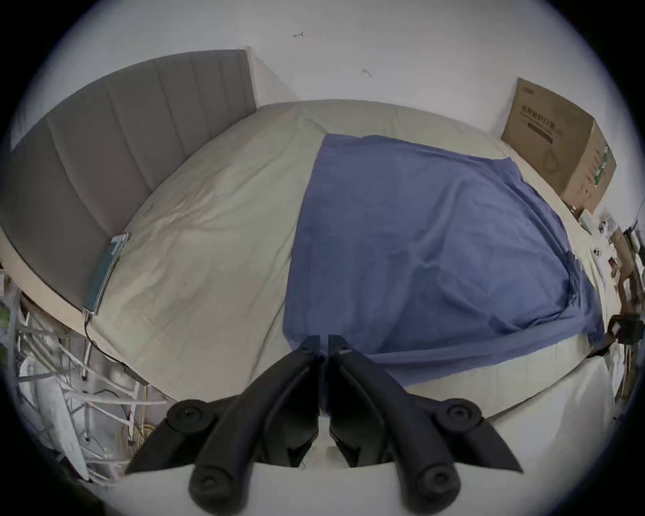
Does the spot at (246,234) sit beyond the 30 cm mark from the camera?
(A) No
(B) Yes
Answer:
(A) No
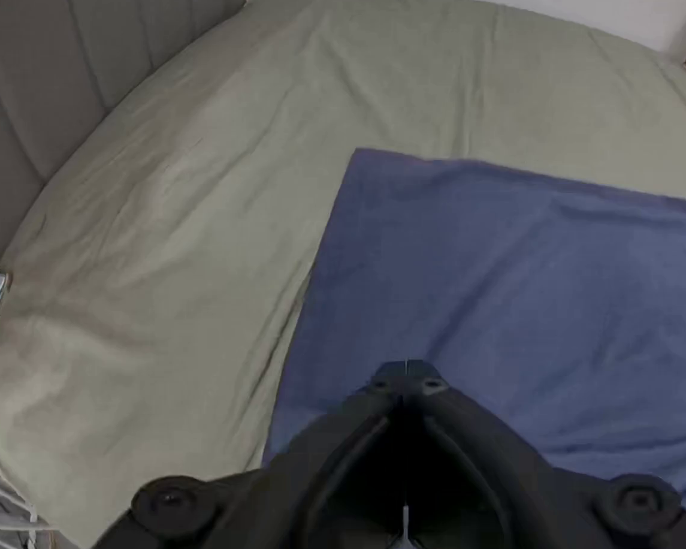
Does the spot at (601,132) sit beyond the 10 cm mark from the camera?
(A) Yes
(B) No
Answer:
(A) Yes
